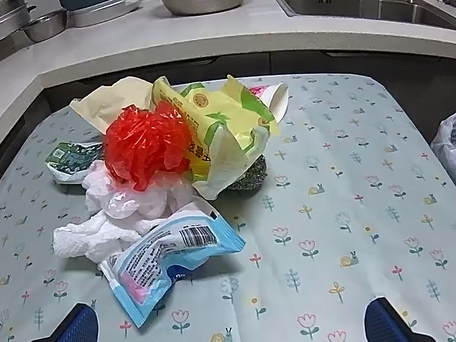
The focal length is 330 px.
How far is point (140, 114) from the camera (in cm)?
28.6
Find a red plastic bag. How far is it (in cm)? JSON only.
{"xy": [146, 143], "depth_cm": 27.6}
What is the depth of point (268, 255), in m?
0.310
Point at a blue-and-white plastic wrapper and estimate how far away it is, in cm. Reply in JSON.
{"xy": [142, 273], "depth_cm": 25.6}
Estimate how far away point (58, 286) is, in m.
0.307
